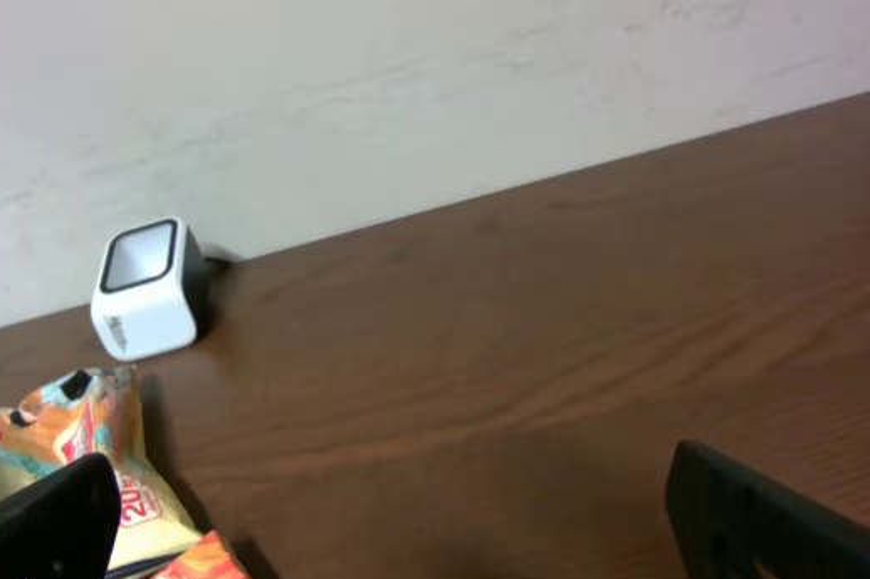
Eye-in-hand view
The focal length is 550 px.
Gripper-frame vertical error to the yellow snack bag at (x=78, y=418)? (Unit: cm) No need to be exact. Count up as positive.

-16

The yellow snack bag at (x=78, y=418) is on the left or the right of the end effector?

left

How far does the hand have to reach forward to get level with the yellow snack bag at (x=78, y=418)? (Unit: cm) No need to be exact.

23

